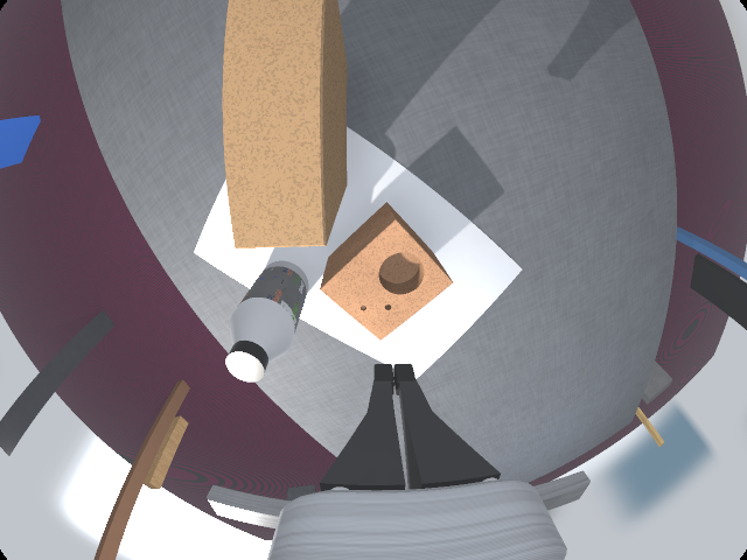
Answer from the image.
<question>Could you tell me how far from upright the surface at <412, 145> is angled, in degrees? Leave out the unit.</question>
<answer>90</answer>
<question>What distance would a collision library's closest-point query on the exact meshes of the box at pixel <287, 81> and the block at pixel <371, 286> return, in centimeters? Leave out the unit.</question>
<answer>4</answer>
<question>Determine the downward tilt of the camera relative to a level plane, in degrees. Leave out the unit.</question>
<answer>64</answer>
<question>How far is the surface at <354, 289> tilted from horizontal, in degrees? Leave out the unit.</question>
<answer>0</answer>
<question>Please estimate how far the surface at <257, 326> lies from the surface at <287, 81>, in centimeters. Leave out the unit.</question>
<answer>17</answer>
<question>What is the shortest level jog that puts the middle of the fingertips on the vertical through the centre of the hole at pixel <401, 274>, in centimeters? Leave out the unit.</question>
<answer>2</answer>
